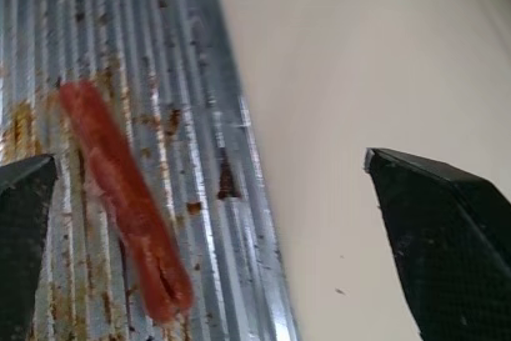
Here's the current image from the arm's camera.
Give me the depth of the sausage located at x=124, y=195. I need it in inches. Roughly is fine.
Approximately 7in.
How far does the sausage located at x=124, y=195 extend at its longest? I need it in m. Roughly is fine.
Approximately 0.10m.
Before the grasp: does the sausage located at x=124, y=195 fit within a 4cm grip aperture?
Yes.
